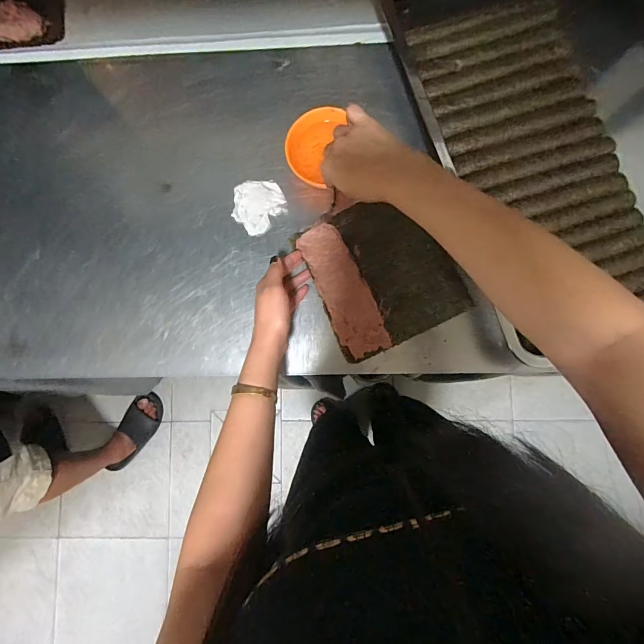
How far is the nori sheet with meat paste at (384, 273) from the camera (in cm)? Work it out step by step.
Endpoints: (353, 203), (414, 337)
Actual size: about 20.3 cm
Apparent size = sqrt((414 - 353)^2 + (337 - 203)^2) = 147 px
Focal length: about 370 px
Distance = focal length * actual size / apparent size = 370 * 20.3 / 147 = 51.1 cm
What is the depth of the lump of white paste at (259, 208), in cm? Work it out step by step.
Endpoints: (232, 209), (287, 209)
Actual size: about 7.9 cm
Apparent size = 287 - 232 = 55 px
Distance = focal length * actual size / apparent size = 370 * 7.9 / 55 = 53.1 cm
